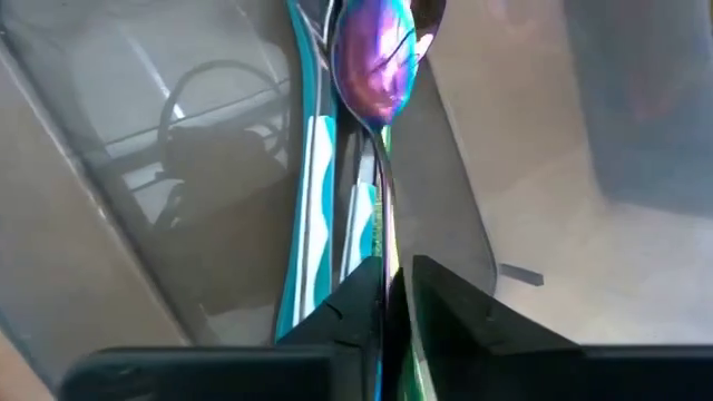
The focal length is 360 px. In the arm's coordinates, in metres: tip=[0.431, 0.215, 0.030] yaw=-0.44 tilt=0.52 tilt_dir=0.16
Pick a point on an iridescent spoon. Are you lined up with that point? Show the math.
Iridescent spoon: at (379, 65)
Going straight down, the gripper lands at: (355, 251)
Gap right in the image ≈ -0.009 m (as if seen from straight overhead; perspective puts the point's pixel right of the landing spot)
Gap up in the image ≈ 0.057 m
Image right, in the arm's axes = (cos(yaw), sin(yaw)) = (cos(-0.44), sin(-0.44)) = (0.905, -0.426)
Image up, in the arm's axes = (-sin(yaw), cos(yaw)) = (0.426, 0.905)
Move = gap right · image right + gap up · image up = -0.009 · (0.905, -0.426) + 0.057 · (0.426, 0.905) = (0.016, 0.055) m
Target = tip + move = (0.431, 0.215) + (0.016, 0.055) = (0.447, 0.270) m
Length of the move = √(0.016² + 0.055²) = 0.057 m
Lined up (within 0.02 m)? 0.057 ≥ 0.02, so no
